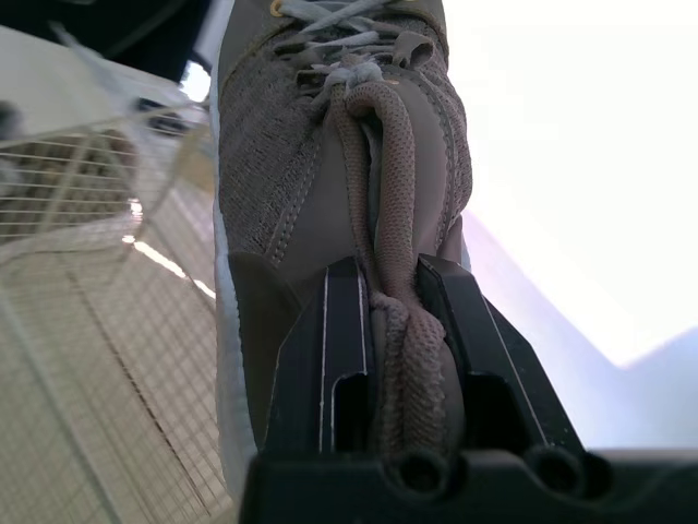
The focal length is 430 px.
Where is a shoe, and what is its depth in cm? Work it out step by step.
Pixel: (338, 115)
Edge pixels: (216, 247), (462, 242)
Size in the image = sqrt((462 - 216)**2 + (247 - 242)**2) = 246 px
True size ~ 6.4 cm
Depth = focal length * true size / size in the image = 430 * 6.4 / 246 = 11.2 cm
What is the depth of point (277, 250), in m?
0.102
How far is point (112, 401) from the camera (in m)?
0.350
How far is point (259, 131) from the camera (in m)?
0.120
